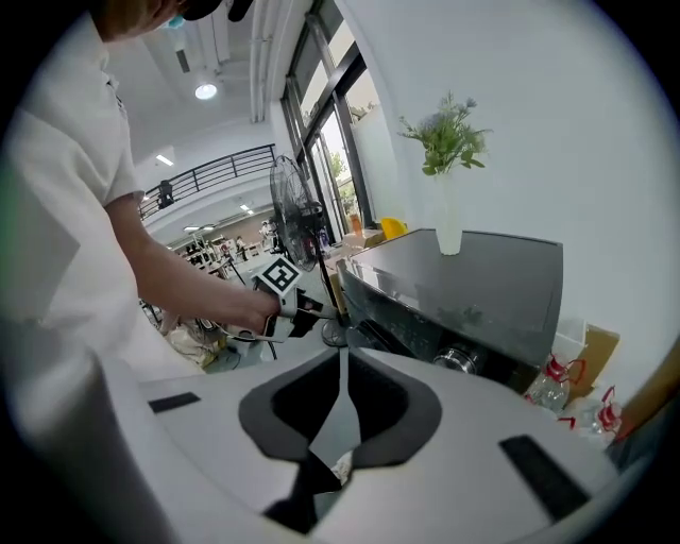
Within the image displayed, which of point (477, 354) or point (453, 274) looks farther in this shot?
point (453, 274)

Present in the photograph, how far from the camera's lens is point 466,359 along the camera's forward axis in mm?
163

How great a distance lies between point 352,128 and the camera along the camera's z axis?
1675 millimetres

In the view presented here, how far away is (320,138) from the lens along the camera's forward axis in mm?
2395

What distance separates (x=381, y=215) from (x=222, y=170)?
5101 millimetres

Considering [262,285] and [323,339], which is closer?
[262,285]

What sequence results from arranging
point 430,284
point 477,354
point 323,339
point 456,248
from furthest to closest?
point 323,339 → point 456,248 → point 430,284 → point 477,354

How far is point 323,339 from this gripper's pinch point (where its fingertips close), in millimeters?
1381

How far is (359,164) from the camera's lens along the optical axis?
73.08 inches

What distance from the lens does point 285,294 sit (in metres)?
0.28

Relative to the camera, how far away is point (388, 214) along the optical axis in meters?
1.77

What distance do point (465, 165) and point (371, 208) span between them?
5.988ft

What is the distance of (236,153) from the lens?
3.79 m

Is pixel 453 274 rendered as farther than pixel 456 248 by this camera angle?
No

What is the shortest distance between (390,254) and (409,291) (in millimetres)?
234

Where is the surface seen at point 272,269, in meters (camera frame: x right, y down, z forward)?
(-0.129, 0.000, 0.284)

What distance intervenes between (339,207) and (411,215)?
1.94 meters

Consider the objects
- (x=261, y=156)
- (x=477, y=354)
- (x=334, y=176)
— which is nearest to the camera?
(x=477, y=354)

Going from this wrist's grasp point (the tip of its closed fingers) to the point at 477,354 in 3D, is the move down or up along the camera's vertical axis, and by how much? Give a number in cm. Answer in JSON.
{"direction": "down", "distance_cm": 5.4}

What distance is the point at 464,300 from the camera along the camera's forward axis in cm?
22.4

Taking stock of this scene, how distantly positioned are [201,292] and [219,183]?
5657mm

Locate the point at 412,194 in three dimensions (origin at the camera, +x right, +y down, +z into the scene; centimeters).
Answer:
(47.7, -50.1, 97.2)

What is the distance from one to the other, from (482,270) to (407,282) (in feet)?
0.55

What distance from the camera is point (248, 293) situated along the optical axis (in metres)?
0.26

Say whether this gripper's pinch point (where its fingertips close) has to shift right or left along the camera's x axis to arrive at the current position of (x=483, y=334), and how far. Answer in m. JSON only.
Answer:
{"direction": "right", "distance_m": 0.188}

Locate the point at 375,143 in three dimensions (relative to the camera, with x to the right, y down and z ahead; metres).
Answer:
(0.367, -1.369, 1.470)

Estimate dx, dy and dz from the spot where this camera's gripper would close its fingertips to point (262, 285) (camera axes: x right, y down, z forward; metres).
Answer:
(-0.140, -0.023, 0.174)
